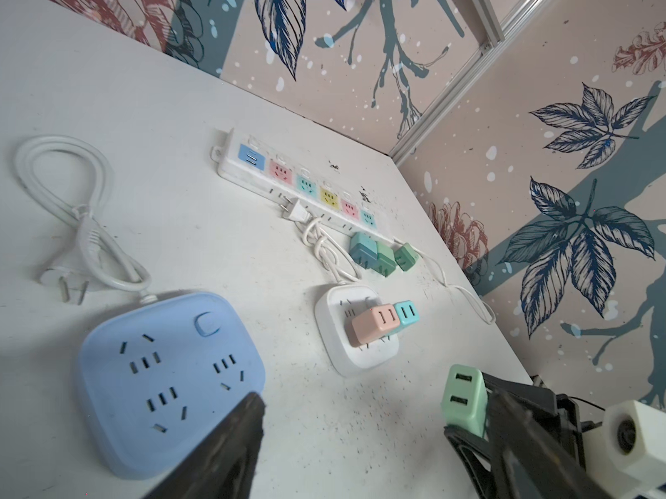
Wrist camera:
Distance-wise, which is closer to the fingertips: the pink plug near (374, 323) or the teal plug near (408, 312)? pink plug
How much approach distance remains between the fingertips and the white socket near (356, 359), in mm? 157
Need the left-right offset of the white socket near (356, 359) wrt the fingertips. Measure in mm. Positive means right. -16
